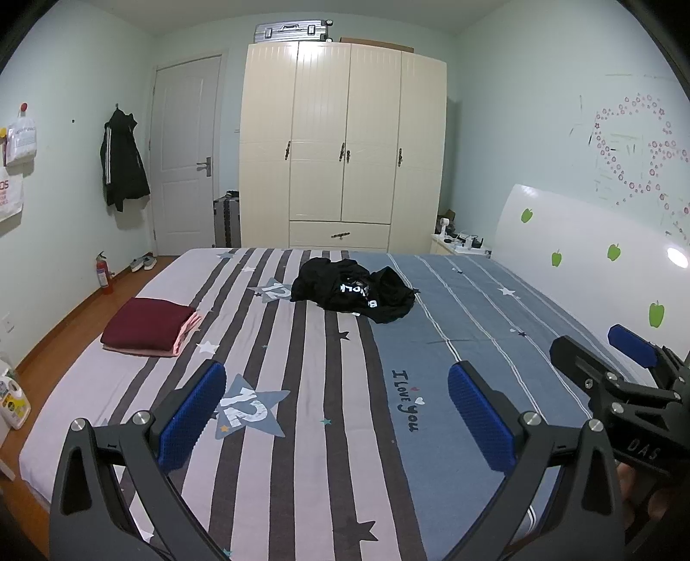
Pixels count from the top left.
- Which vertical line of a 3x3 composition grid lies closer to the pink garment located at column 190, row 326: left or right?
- left
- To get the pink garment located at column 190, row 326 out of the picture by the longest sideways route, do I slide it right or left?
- right
